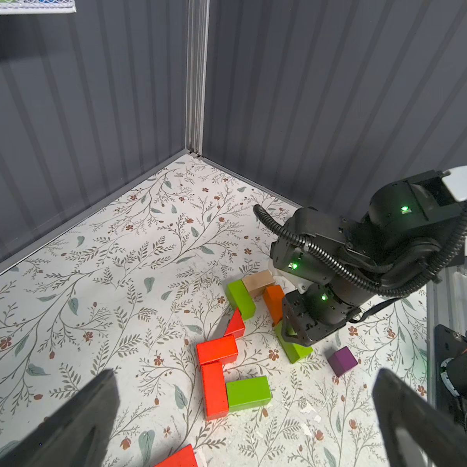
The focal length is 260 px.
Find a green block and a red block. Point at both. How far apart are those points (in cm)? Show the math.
Green block: pixel (248, 393), depth ≈ 36.1 cm
Red block: pixel (235, 329), depth ≈ 41.9 cm
Gap in the image plane ≈ 6.5 cm
Depth gap = 41.9 - 36.1 = 5.8 cm
Total distance = √(gap in the image plane² + depth gap²) = √(6.5² + 5.8²) = 8.7 cm
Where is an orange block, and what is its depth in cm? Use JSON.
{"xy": [214, 386], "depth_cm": 35.9}
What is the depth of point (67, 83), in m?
0.45
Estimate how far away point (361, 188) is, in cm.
66.3
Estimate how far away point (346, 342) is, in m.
0.47
